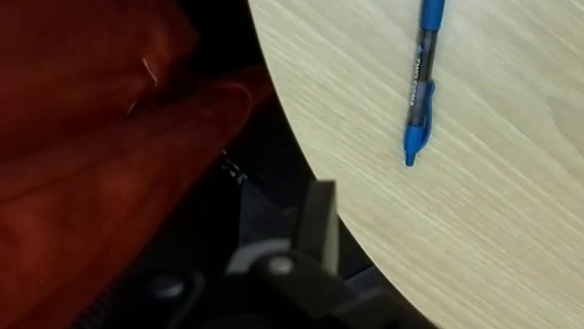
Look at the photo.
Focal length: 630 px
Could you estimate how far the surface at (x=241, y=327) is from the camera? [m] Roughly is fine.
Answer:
about 0.12 m
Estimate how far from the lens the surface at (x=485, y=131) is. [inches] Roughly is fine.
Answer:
about 15 in
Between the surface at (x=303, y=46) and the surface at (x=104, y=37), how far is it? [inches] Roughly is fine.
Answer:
about 5 in
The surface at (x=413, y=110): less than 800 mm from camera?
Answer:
yes
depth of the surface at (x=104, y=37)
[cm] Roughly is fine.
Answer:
about 41 cm
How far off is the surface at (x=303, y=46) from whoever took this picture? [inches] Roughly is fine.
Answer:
about 14 in
